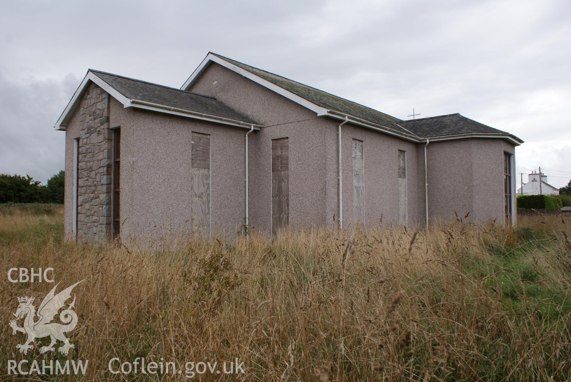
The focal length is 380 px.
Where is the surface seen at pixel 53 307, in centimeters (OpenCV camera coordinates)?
(-227, 113, 366)

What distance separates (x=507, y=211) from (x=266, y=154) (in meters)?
9.89

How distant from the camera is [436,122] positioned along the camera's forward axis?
16031mm

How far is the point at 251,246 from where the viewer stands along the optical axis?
733 cm

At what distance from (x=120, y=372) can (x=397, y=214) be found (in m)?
11.5

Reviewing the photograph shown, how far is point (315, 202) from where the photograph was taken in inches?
412

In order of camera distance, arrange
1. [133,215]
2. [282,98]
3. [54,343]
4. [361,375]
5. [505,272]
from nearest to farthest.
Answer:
1. [361,375]
2. [54,343]
3. [505,272]
4. [133,215]
5. [282,98]

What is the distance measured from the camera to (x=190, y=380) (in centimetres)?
278

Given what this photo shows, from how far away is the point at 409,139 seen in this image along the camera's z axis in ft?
46.0

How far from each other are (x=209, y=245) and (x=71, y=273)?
2836mm

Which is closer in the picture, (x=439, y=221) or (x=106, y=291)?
(x=106, y=291)

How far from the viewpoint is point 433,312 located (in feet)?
11.0

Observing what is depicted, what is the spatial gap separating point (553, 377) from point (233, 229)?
360 inches

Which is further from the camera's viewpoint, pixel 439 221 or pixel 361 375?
pixel 439 221

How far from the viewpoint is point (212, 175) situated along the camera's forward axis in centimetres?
1059

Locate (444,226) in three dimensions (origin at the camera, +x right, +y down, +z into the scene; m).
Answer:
(3.75, 0.83, 8.87)

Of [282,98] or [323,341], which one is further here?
[282,98]

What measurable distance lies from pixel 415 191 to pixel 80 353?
13.2m

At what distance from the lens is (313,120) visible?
10.6 m

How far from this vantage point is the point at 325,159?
33.9 ft

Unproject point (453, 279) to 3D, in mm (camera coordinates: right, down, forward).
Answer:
(1738, 911, 3871)

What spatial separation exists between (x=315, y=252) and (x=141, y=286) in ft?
9.77

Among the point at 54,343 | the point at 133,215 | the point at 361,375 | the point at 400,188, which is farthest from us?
the point at 400,188
